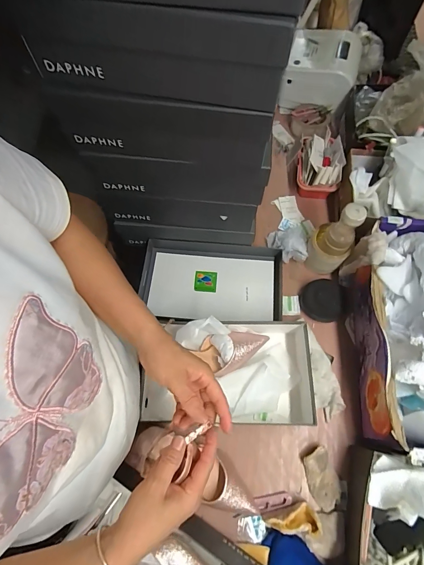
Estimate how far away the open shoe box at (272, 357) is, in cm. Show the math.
Opposite edges: (144, 376), (311, 376)
True span ~ 31.4 cm
Apparent span = 311 - 144 = 167 px
Focal length ~ 310 px
Depth = focal length * true span / apparent span = 310 * 31.4 / 167 = 58.3 cm
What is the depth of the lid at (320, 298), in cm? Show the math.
Opposite edges: (321, 278), (321, 322)
True span ~ 9.3 cm
Apparent span = 322 - 278 = 44 px
Depth = focal length * true span / apparent span = 310 * 9.3 / 44 = 65.5 cm
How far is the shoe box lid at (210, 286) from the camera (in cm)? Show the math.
Opposite edges: (140, 278), (282, 288)
True span ~ 31.6 cm
Apparent span = sqrt((282 - 140)**2 + (288 - 278)**2) = 142 px
Depth = focal length * true span / apparent span = 310 * 31.6 / 142 = 69.0 cm
